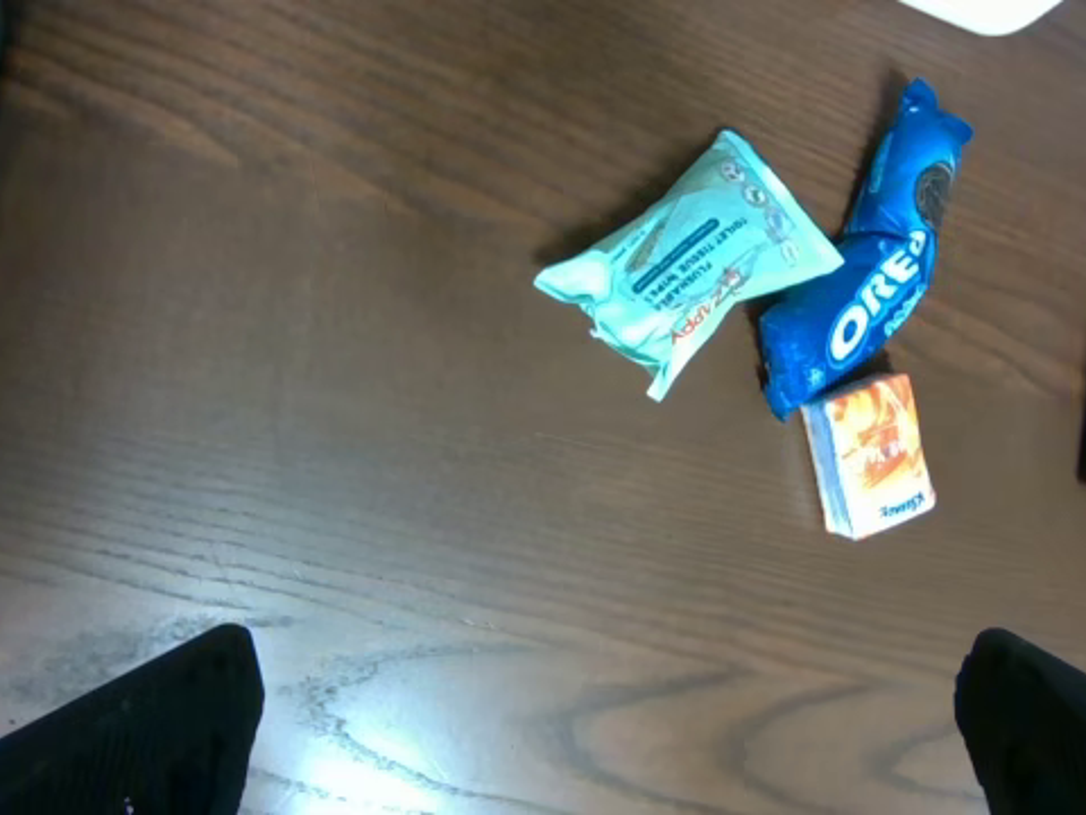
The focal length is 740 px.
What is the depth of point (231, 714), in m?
0.091
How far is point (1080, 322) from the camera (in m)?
0.440
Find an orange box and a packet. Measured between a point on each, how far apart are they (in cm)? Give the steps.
Orange box: at (863, 429), depth ≈ 36.1 cm
Packet: at (727, 241), depth ≈ 32.0 cm
Difference in the image plane ≈ 11.1 cm
Depth difference = 36.1 − 32.0 = 4.1 cm
Straight-line distance = √(difference in the image plane² + depth difference²) = √(11.1² + 4.1²) = 11.8 cm
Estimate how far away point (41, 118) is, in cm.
27.9
